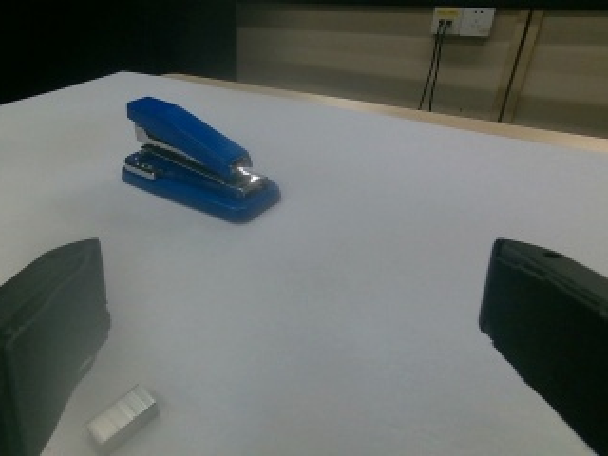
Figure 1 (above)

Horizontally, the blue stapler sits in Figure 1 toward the left.
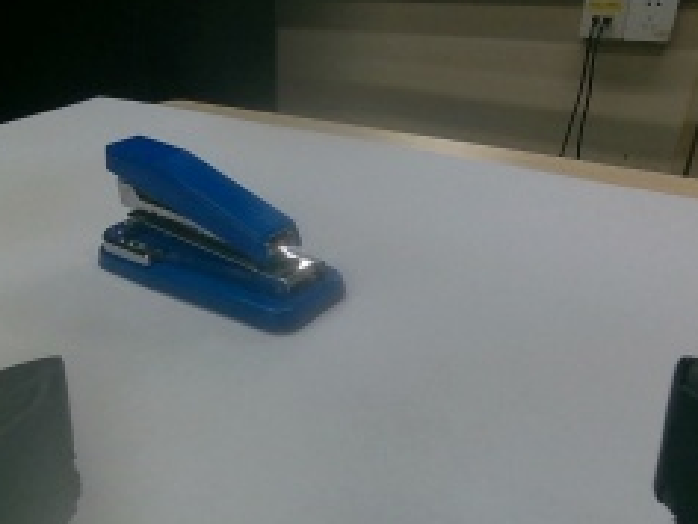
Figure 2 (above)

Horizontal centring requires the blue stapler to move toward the right.
